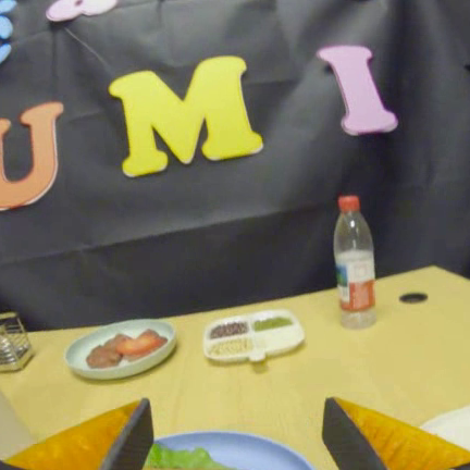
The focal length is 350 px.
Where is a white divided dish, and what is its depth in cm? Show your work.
Location: (259, 343)
Opposite edges: (204, 346), (301, 328)
Span in pixels = √((301 - 204)² + (346 - 328)²) = 99 px
Physical span ≈ 16.4 cm
Distance = focal length · physical span / span in pixels = 350 · 16.4 / 99 = 58.0 cm
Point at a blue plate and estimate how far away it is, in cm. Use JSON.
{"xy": [244, 452], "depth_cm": 26.5}
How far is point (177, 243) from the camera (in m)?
0.85
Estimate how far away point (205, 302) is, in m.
0.88
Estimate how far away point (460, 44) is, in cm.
74.6
